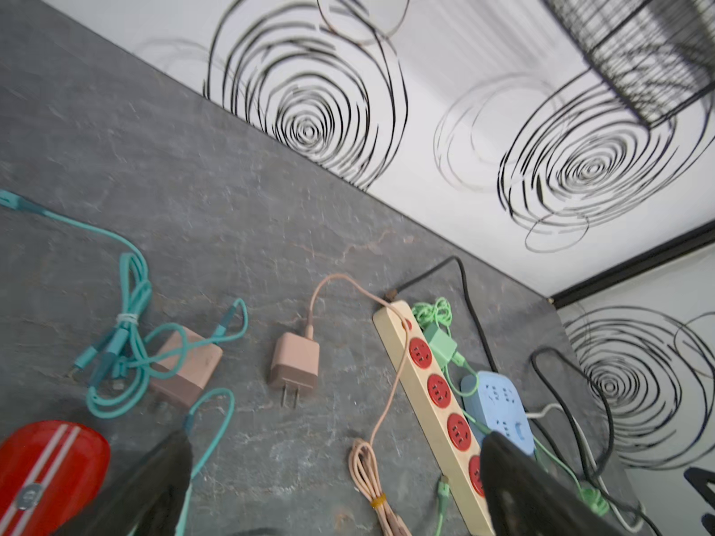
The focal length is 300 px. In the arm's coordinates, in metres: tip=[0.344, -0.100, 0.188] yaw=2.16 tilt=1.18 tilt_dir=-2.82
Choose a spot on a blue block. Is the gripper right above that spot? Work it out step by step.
Blue block: pixel (493, 404)
Spot straight below the gripper: (202, 478)
Gap right in the image ≈ 0.344 m
Gap up in the image ≈ 0.085 m
Image right, in the arm's axes = (cos(yaw), sin(yaw)) = (cos(2.16), sin(2.16)) = (-0.556, 0.831)
Image up, in the arm's axes = (-sin(yaw), cos(yaw)) = (-0.831, -0.556)
Move = gap right * image right + gap up * image up = 0.344 * (-0.556, 0.831) + 0.085 * (-0.831, -0.556) = (-0.262, 0.239) m
New position = tip + move = (0.344, -0.100) + (-0.262, 0.239) = (0.082, 0.139) m
Length of the move = sqrt((-0.262)^2 + 0.239^2) = 0.355 m
Lined up (within 0.02 m)? 0.355 >= 0.02, so no
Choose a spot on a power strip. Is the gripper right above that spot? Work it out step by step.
Power strip: pixel (454, 445)
Spot straight below the gripper: (202, 478)
Gap right in the image ≈ 0.252 m
Gap up in the image ≈ 0.034 m
Image right, in the arm's axes = (cos(yaw), sin(yaw)) = (cos(2.16), sin(2.16)) = (-0.556, 0.831)
Image up, in the arm's axes = (-sin(yaw), cos(yaw)) = (-0.831, -0.556)
Move = gap right * image right + gap up * image up = 0.252 * (-0.556, 0.831) + 0.034 * (-0.831, -0.556) = (-0.168, 0.191) m
New position = tip + move = (0.344, -0.100) + (-0.168, 0.191) = (0.176, 0.091) m
Length of the move = sqrt((-0.168)^2 + 0.191^2) = 0.254 m
Lined up (within 0.02 m)? 0.254 >= 0.02, so no
